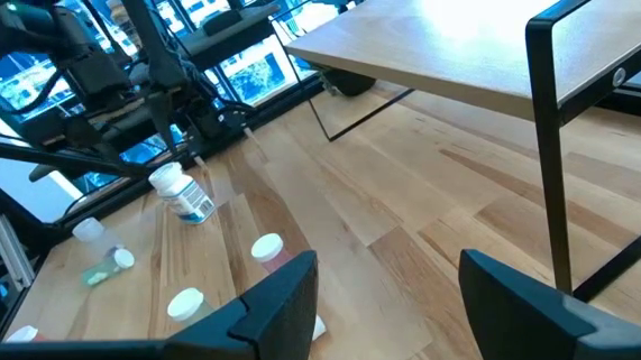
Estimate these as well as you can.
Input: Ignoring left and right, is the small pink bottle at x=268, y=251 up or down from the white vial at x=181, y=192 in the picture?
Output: down
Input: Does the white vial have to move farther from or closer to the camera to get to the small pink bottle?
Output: closer
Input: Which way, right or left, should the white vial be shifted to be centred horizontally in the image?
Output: right
